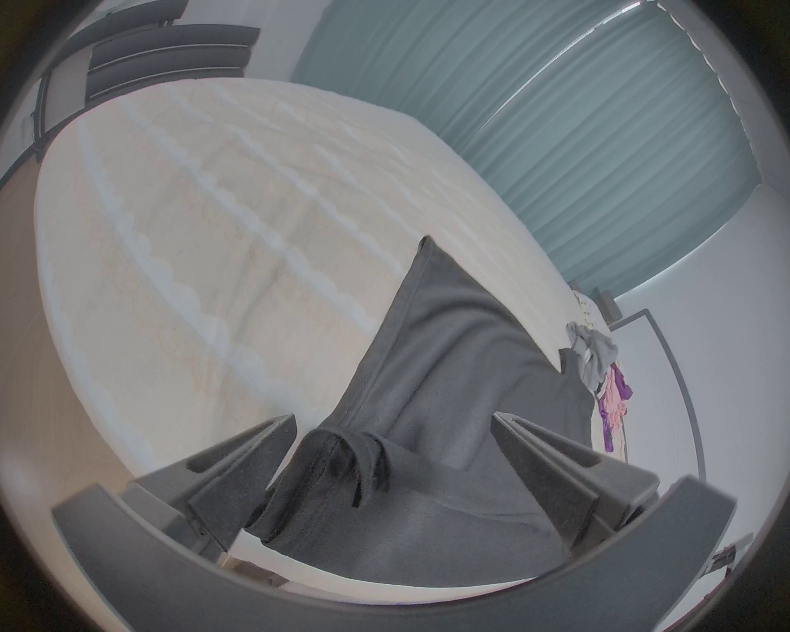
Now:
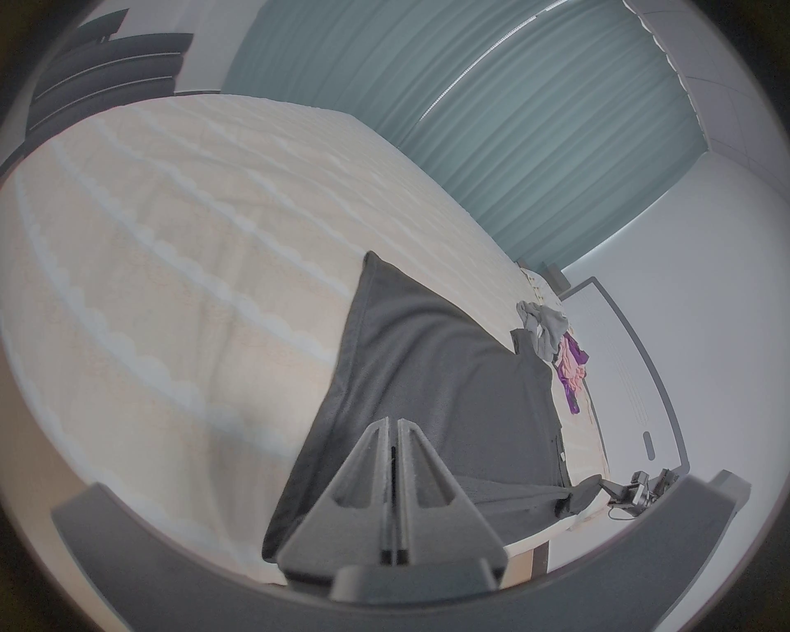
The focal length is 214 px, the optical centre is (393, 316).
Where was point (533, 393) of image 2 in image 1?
[572, 419]
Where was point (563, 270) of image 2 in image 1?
[616, 299]
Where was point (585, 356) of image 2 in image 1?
[629, 391]
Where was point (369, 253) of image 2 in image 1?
[426, 238]
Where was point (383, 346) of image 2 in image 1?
[430, 330]
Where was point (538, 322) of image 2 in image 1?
[587, 346]
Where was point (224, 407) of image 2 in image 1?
[248, 351]
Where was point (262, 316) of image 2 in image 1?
[309, 272]
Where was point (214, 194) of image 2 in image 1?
[280, 159]
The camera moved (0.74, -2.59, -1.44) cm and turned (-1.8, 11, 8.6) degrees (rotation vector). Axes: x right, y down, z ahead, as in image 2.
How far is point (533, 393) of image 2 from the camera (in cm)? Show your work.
Match in image 1: (572, 419)
Lens distortion: too large to triangulate
Depth by eye ≈ 40.3 cm
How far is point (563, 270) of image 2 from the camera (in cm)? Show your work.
Match in image 1: (616, 299)
Lens distortion: too large to triangulate
Depth by eye ≈ 168.4 cm
